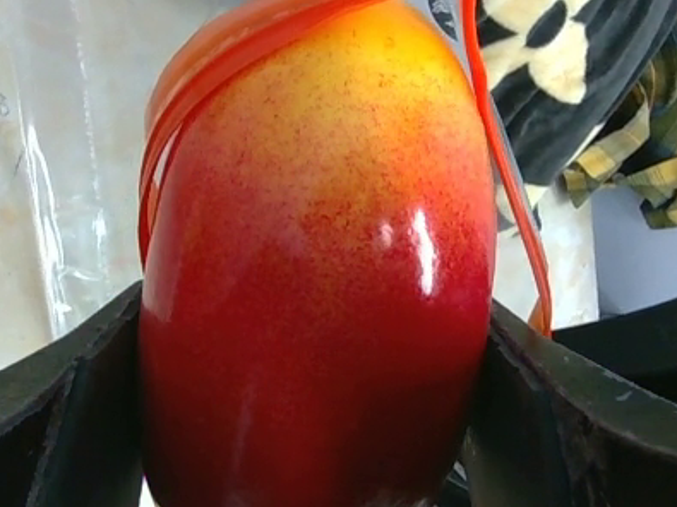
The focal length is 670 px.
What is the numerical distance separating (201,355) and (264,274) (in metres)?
0.017

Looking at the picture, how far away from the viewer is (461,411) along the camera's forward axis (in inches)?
4.50

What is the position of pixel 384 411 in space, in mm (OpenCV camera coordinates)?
(7, 24, 103)

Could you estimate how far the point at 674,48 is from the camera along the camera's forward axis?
0.582m

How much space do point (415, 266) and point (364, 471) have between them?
3.3 centimetres

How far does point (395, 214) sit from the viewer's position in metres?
0.097

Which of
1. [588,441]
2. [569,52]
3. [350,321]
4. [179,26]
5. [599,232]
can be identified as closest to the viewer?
[588,441]

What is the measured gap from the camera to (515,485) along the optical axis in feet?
0.337

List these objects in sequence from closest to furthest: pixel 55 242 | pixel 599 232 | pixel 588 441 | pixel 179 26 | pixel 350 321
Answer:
pixel 588 441, pixel 350 321, pixel 55 242, pixel 179 26, pixel 599 232

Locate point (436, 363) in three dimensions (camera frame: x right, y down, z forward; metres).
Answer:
(0.015, 0.017, 0.104)

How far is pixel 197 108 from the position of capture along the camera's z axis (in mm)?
104

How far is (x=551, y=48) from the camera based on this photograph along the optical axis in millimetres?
404

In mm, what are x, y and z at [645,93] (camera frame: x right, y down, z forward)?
(274, -144, 602)

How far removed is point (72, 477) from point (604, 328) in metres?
0.130

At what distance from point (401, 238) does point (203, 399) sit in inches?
1.54

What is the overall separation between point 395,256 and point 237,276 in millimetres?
23

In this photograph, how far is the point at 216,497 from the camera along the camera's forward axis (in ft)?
0.354

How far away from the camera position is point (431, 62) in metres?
0.105

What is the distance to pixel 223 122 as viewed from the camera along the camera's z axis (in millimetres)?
99

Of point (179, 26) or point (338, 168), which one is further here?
point (179, 26)

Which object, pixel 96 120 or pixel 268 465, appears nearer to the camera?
pixel 268 465

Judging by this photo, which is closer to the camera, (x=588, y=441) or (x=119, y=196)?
(x=588, y=441)

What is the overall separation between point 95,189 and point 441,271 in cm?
28.4
